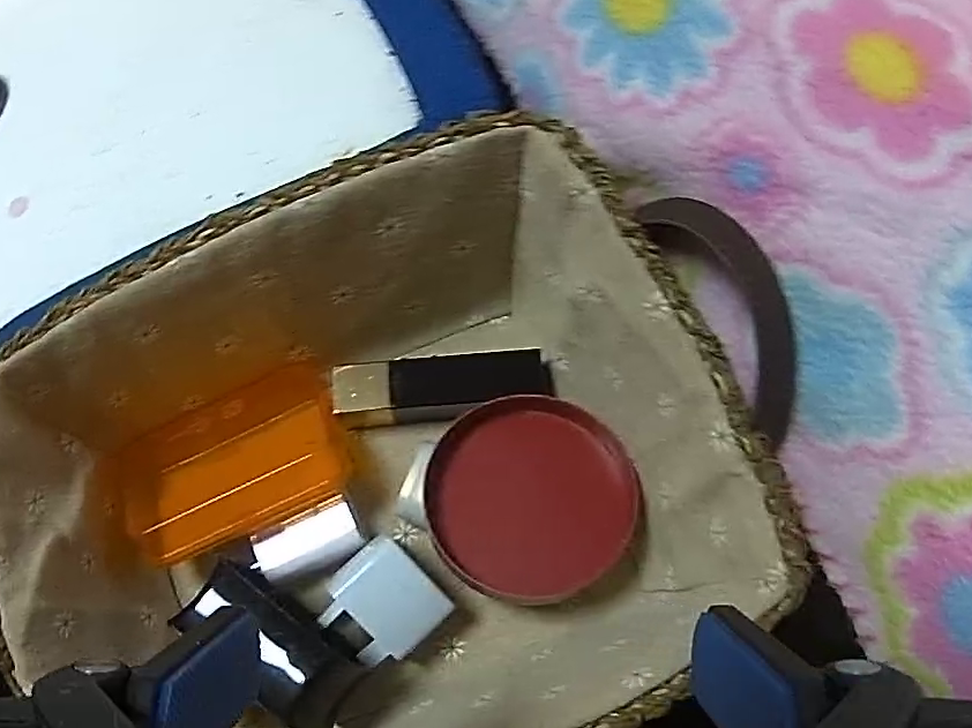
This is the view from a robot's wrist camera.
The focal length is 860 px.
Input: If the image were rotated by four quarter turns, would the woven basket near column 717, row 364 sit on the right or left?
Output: right
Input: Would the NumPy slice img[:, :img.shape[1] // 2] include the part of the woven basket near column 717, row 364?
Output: no
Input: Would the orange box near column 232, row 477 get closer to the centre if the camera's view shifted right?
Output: no
